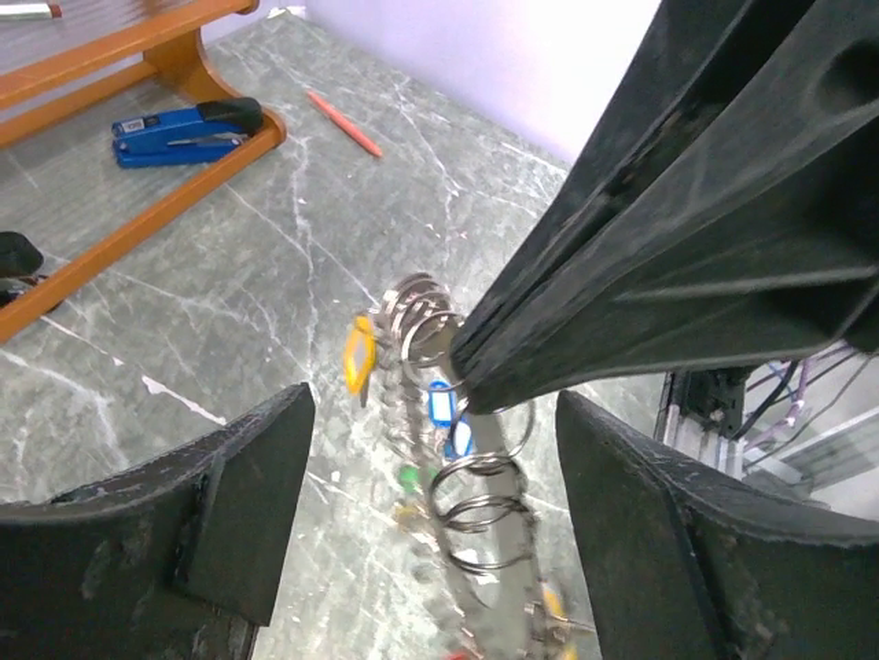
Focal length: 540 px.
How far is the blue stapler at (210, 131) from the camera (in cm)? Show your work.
Real span: about 15.3 cm
Edge pixels: (114, 152), (263, 120)
Span in pixels = sqrt((263 - 114)^2 + (152 - 120)^2) = 152 px
Distance from the camera = focal length * real span / span in pixels = 540 * 15.3 / 152 = 54.4 cm
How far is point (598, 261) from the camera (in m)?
0.092
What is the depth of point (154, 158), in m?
0.552
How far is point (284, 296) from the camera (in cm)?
51.9
